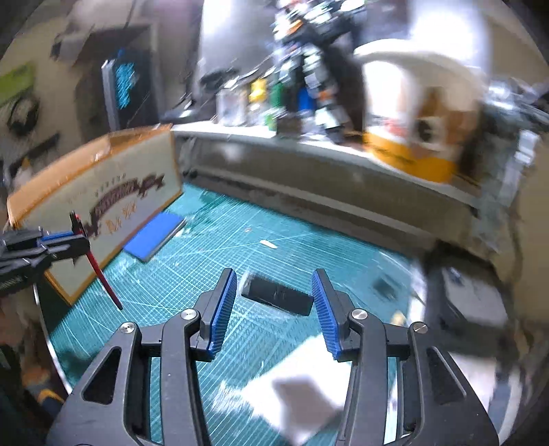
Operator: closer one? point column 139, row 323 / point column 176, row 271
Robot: Point column 139, row 323
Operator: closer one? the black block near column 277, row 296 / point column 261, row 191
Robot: The black block near column 277, row 296
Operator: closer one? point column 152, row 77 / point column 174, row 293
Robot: Point column 174, row 293
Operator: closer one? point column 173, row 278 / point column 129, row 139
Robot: Point column 173, row 278
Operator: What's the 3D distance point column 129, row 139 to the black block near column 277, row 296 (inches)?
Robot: Roughly 19.8 inches
